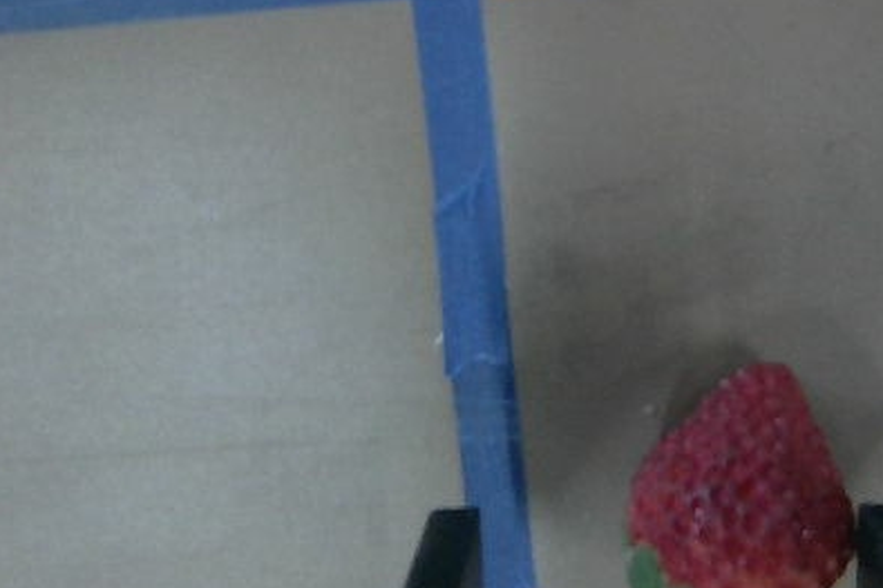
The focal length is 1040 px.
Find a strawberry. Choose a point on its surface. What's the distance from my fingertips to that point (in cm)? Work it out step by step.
Where the fingertips would meet: pixel (667, 563), depth ≈ 16.0 cm
Strawberry: pixel (743, 510), depth ≈ 14.1 cm
Forward = object depth - fingertip depth = 14.1 - 16.0 = -1.9 cm
Right of the fingertips ≈ 0.9 cm
Down from the fingertips ≈ -1.4 cm
Total distance = √(forward² + right² + down²) = √((-1.9)² + 0.9² + (-1.4)²) = 2.5 cm
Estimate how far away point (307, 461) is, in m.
0.166
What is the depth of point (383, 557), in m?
0.169
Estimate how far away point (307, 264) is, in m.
0.159
